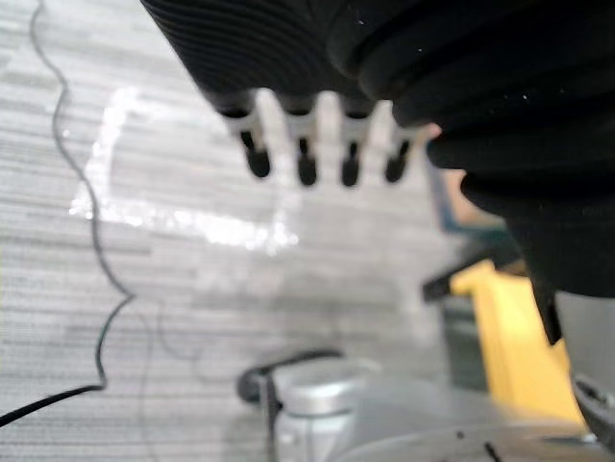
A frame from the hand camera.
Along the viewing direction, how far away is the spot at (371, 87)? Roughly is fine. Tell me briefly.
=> The spot at (371, 87) sits 6 cm from the camera.
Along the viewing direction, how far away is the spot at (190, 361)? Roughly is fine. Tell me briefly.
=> The spot at (190, 361) sits 45 cm from the camera.
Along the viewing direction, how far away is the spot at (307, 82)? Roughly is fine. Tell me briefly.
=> The spot at (307, 82) sits 8 cm from the camera.
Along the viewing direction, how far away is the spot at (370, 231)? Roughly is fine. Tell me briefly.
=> The spot at (370, 231) sits 61 cm from the camera.
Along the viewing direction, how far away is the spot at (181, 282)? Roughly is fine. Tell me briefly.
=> The spot at (181, 282) sits 49 cm from the camera.
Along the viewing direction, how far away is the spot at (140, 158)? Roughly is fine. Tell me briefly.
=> The spot at (140, 158) sits 55 cm from the camera.
